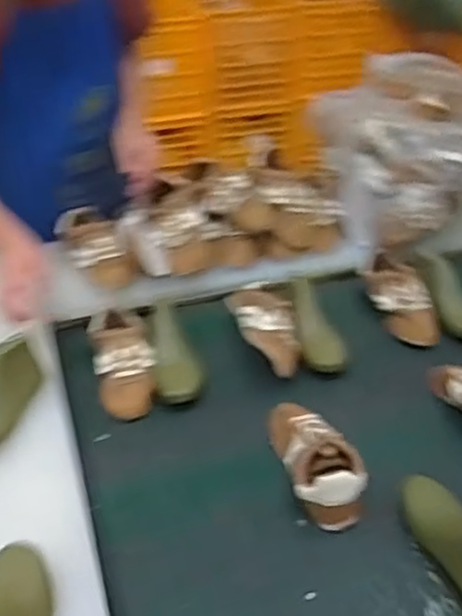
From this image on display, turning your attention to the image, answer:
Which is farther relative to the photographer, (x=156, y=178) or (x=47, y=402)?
(x=156, y=178)

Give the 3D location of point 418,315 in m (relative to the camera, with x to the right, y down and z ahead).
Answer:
(0.330, 0.018, 1.258)

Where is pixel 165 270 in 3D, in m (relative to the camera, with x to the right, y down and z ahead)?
(-0.114, -0.058, 1.293)

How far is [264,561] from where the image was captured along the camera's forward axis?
842 mm

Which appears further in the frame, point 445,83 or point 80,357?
point 445,83

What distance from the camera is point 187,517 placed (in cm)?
89.4

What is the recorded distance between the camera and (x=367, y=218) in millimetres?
1411

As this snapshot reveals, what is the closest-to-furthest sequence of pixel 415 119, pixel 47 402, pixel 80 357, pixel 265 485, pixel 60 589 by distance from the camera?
1. pixel 60 589
2. pixel 265 485
3. pixel 47 402
4. pixel 80 357
5. pixel 415 119

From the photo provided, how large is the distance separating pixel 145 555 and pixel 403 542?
32.8 centimetres

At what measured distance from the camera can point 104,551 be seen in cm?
83.6

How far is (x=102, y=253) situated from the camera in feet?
4.406

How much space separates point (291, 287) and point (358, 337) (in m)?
0.141

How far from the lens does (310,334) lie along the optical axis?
1.184 meters

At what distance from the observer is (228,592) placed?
80.4 cm

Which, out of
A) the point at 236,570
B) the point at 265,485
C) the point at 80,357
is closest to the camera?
the point at 236,570

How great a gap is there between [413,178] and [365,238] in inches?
5.44

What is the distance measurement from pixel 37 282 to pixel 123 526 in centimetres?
45.0

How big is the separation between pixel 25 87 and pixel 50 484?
0.709 m

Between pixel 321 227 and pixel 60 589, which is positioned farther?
pixel 321 227

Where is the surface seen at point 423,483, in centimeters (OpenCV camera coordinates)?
(25.0, 22.6, 88.2)

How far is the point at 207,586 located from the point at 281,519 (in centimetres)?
13.9

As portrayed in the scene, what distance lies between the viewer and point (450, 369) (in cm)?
109.1

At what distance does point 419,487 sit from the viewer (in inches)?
34.64
